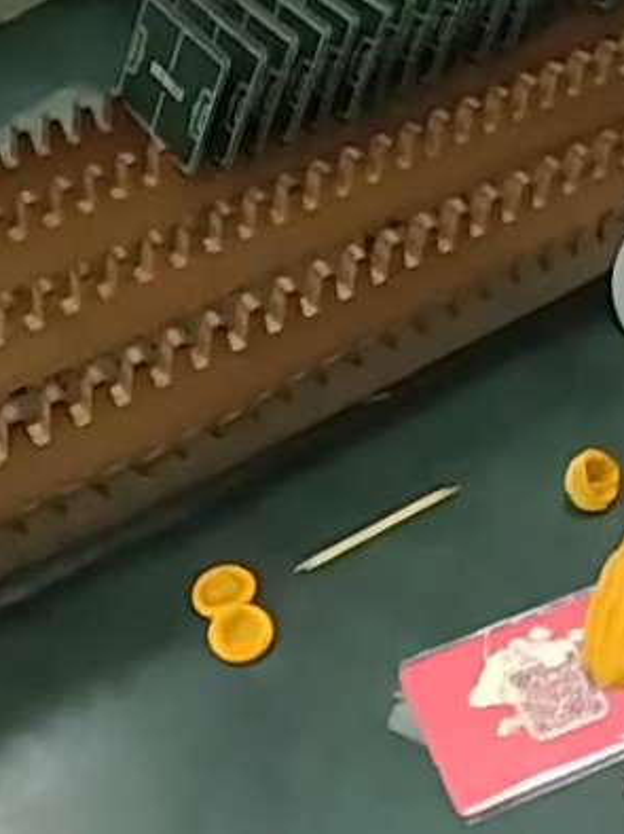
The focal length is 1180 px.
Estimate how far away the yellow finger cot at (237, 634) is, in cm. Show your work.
Endpoints: (206, 635), (276, 635)
Physical size ~ 2.3 cm
Apparent size = 276 - 206 = 70 px
Distance = focal length * physical size / apparent size = 1180 * 2.3 / 70 = 38.8 cm
